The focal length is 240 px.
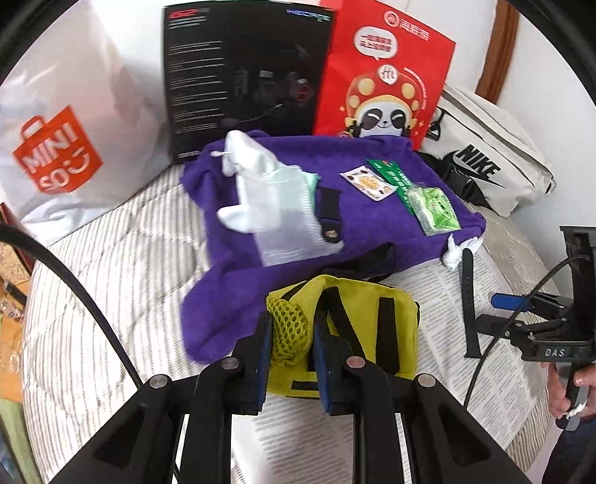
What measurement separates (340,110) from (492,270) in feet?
1.06

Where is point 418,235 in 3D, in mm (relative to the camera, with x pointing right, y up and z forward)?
(147, 10, 261)

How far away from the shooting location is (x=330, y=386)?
6.7 cm

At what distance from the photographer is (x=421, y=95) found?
305mm

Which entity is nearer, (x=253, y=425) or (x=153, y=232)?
(x=253, y=425)

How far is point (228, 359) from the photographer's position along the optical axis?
7.5 cm

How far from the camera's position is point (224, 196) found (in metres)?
0.24

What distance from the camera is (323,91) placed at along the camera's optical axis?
0.28 metres

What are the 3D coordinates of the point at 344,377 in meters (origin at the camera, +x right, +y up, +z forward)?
(0.017, -0.048, 0.072)

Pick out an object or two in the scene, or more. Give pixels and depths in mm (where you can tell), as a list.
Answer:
- sticker sheet (367, 182): 310 mm
- white mesh bag (267, 206)
- yellow pouch (367, 325): 135 mm
- Miniso bag (57, 153)
- purple towel (371, 230): 252 mm
- green packet (434, 208): 262 mm

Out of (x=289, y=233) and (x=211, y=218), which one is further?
(x=289, y=233)

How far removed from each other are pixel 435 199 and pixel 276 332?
0.894 feet

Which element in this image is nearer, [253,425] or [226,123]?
[253,425]

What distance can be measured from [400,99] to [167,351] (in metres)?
0.45

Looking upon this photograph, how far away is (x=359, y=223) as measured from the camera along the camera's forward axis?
256 mm

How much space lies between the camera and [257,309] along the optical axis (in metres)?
0.17

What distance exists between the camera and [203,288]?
151 mm

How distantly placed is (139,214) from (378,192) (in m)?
0.31
